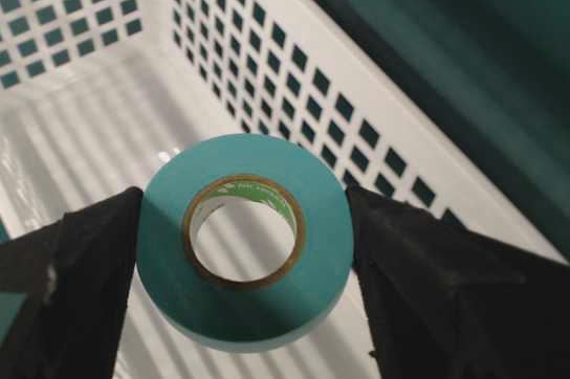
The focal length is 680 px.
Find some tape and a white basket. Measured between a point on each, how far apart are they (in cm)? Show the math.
Tape: pixel (259, 315), depth ≈ 12.9 cm
White basket: pixel (219, 49), depth ≈ 37.3 cm
Difference across the image ≈ 10.0 cm
Depth difference = 37.3 − 12.9 = 24.4 cm
Straight-line distance = √(difference across the image² + depth difference²) = √(10.0² + 24.4²) = 26.4 cm
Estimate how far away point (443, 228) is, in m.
0.12
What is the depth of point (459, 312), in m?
0.09
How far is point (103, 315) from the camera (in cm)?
12.6
